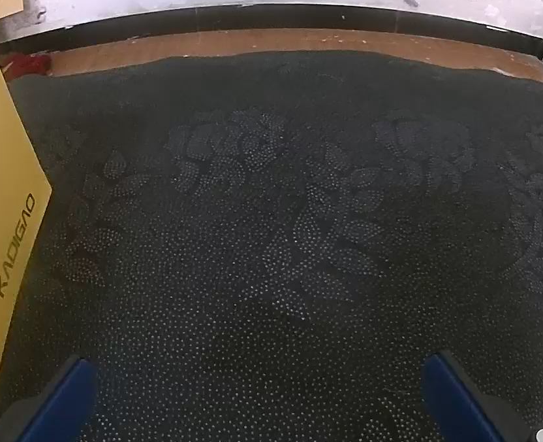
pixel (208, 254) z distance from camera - 23 centimeters
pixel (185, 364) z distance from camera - 19 centimeters
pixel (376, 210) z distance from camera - 26 centimeters
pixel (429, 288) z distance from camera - 22 centimeters
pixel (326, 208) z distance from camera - 26 centimeters
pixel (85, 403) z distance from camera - 9 centimeters
